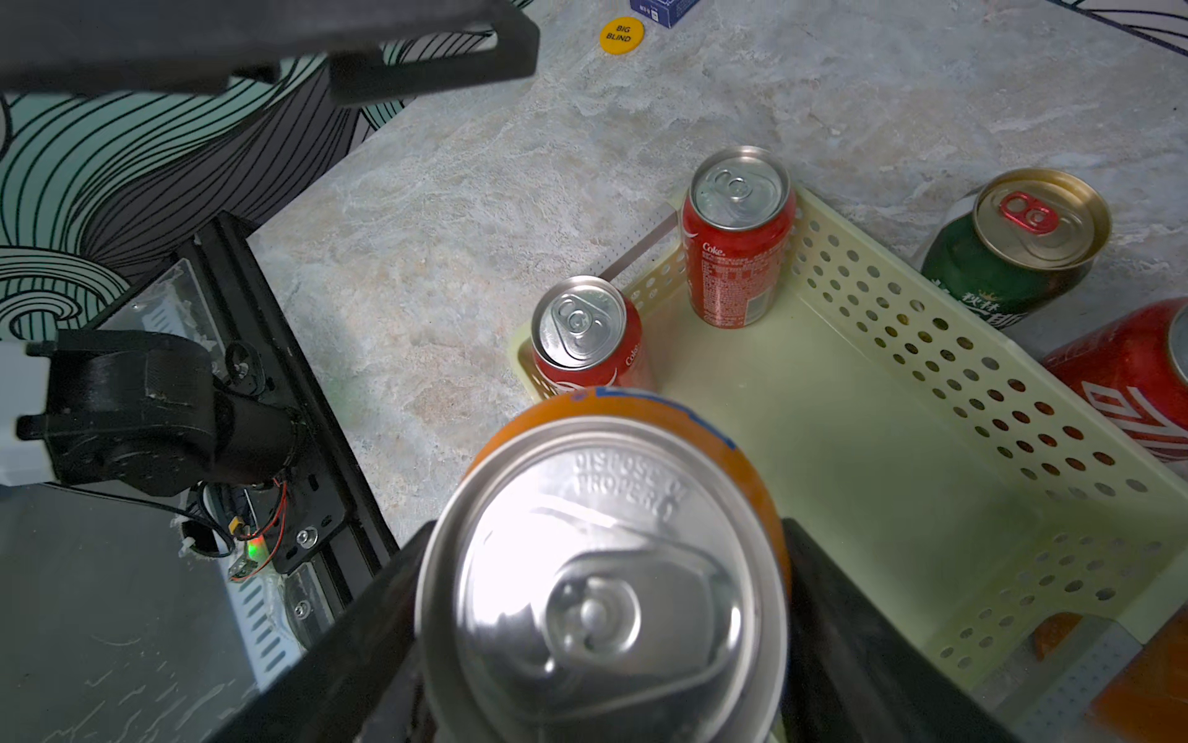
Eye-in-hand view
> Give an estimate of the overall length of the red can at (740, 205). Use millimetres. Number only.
117
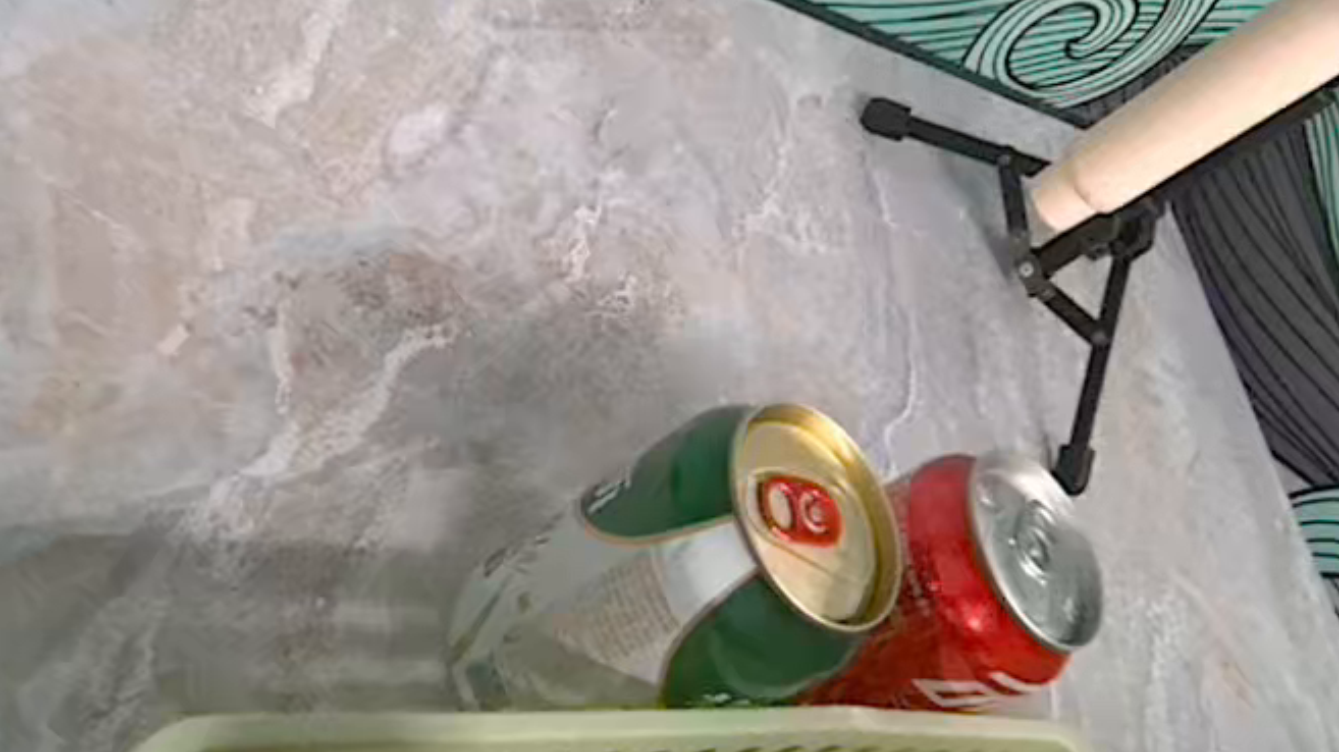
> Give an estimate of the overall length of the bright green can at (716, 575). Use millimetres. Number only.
103
